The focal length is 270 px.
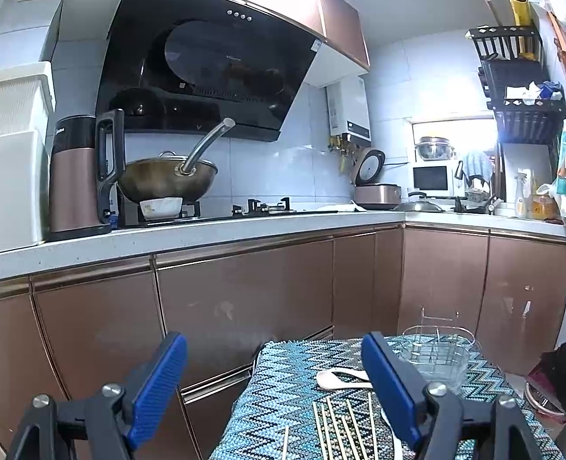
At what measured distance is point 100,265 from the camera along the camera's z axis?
1.347 feet

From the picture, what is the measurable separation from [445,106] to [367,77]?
0.683 meters

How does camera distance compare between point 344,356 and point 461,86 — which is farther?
point 461,86

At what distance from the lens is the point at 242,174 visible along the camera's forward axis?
1290 mm

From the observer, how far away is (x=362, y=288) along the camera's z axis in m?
1.008

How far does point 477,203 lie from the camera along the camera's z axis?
1.344m

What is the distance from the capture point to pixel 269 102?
1.143m

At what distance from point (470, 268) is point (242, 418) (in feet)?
3.692

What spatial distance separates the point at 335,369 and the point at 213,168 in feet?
2.093

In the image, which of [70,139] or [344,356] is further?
[344,356]

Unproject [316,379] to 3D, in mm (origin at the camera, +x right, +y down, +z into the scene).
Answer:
(72, 301, 486)

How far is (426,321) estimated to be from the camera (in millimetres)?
1174

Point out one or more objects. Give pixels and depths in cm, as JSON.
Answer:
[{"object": "holder", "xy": [437, 354], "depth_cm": 38.6}, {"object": "spoon", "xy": [327, 380], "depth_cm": 48.8}, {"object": "chopsticks", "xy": [340, 442], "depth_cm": 32.5}]

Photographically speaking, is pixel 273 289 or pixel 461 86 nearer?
pixel 273 289

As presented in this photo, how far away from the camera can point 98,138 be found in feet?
1.428

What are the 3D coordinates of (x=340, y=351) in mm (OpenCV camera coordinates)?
(148, 304, 625)

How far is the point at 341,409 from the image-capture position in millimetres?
411

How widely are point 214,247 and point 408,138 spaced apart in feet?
5.612
